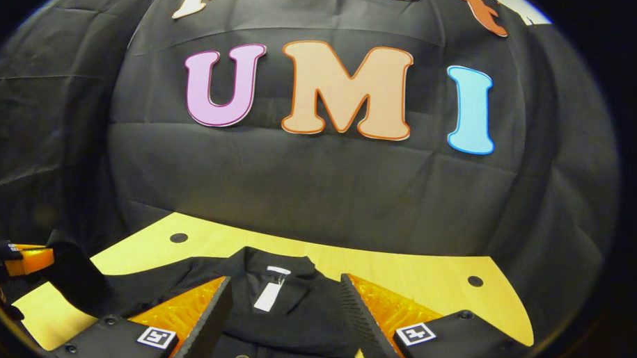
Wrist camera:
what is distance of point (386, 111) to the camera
The depth is 23.1 inches.
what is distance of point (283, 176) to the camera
The depth is 26.4 inches.
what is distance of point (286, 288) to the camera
The depth is 16.3 inches.
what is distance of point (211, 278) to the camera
The depth is 16.0 inches.
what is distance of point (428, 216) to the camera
The depth is 24.7 inches.
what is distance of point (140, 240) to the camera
The depth is 19.8 inches.
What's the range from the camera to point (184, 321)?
It's about 2.8 inches away.
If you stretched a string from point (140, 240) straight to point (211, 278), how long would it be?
Straight line: 12.4 inches.
